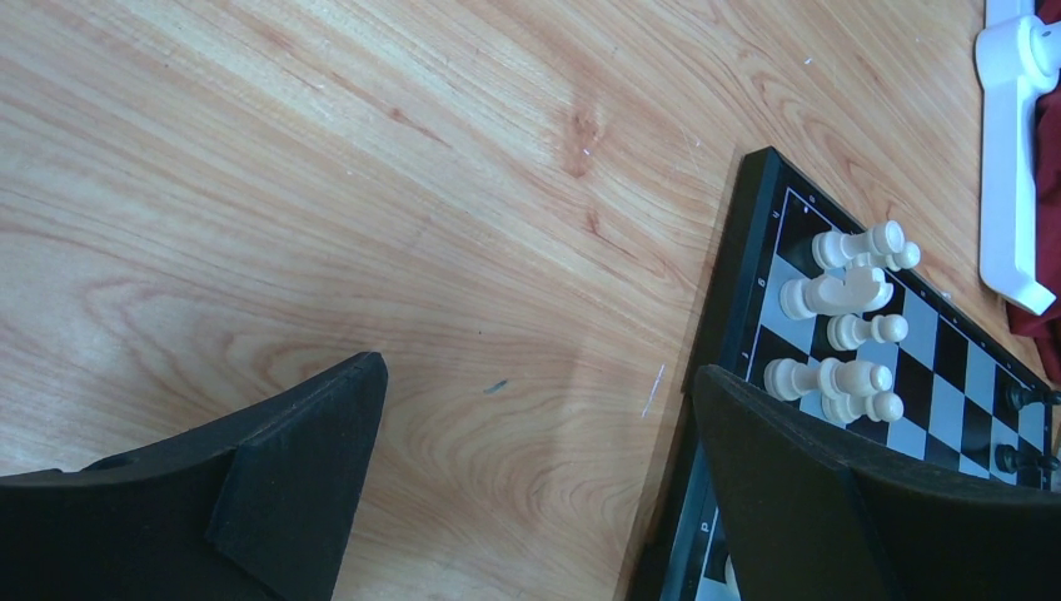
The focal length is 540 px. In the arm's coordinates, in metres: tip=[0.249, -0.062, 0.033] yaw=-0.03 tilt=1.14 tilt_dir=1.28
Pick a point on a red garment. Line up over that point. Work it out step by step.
Red garment: at (1032, 326)
Spot straight below the gripper: (497, 377)
Gap right in the picture ≈ 0.381 m
Gap up in the picture ≈ 0.052 m
Picture right, in the arm's axes = (cos(yaw), sin(yaw)) = (cos(-0.03), sin(-0.03)) = (1.000, -0.030)
Picture up, in the arm's axes = (-sin(yaw), cos(yaw)) = (0.030, 1.000)
Move = gap right × picture right + gap up × picture up = 0.381 × (1.000, -0.030) + 0.052 × (0.030, 1.000) = (0.383, 0.041) m
New position = tip + move = (0.249, -0.062) + (0.383, 0.041) = (0.632, -0.021) m
Distance to move = √(0.383² + 0.041²) = 0.385 m
Lined up to begin with (within 0.02 m)? 0.385 ≥ 0.02, so no
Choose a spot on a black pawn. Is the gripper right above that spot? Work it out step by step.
Black pawn: at (1011, 460)
Spot straight below the gripper: (497, 377)
Gap right in the picture ≈ 0.305 m
Gap up in the picture ≈ -0.031 m
Picture right, in the arm's axes = (cos(yaw), sin(yaw)) = (cos(-0.03), sin(-0.03)) = (1.000, -0.030)
Picture up, in the arm's axes = (-sin(yaw), cos(yaw)) = (0.030, 1.000)
Move = gap right × picture right + gap up × picture up = 0.305 × (1.000, -0.030) + (-0.031) × (0.030, 1.000) = (0.304, -0.040) m
New position = tip + move = (0.249, -0.062) + (0.304, -0.040) = (0.553, -0.102) m
Distance to move = √(0.304² + (-0.040)²) = 0.307 m
Lined up (within 0.02 m)? 0.307 ≥ 0.02, so no
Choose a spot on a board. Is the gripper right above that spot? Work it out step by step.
Board: at (956, 372)
Spot straight below the gripper: (497, 377)
Gap right in the picture ≈ 0.257 m
Gap up in the picture ≈ 0.015 m
Picture right, in the arm's axes = (cos(yaw), sin(yaw)) = (cos(-0.03), sin(-0.03)) = (1.000, -0.030)
Picture up, in the arm's axes = (-sin(yaw), cos(yaw)) = (0.030, 1.000)
Move = gap right × picture right + gap up × picture up = 0.257 × (1.000, -0.030) + 0.015 × (0.030, 1.000) = (0.257, 0.007) m
New position = tip + move = (0.249, -0.062) + (0.257, 0.007) = (0.506, -0.055) m
Distance to move = √(0.257² + 0.007²) = 0.257 m
Lined up (within 0.02 m)? 0.257 ≥ 0.02, so no
